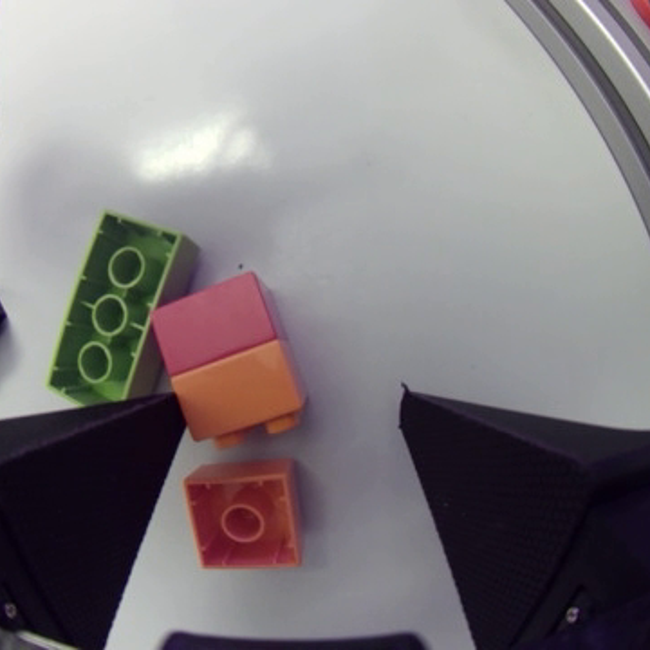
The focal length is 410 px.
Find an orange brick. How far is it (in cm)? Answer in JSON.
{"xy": [241, 390], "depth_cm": 10.4}
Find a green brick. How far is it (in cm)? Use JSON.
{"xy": [116, 302], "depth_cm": 12.4}
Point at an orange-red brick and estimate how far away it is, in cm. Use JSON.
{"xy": [242, 511], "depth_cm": 11.2}
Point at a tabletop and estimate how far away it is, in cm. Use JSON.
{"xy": [455, 215], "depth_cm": 13.4}
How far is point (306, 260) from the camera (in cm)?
13.7
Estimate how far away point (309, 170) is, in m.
0.142
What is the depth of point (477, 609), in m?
0.064
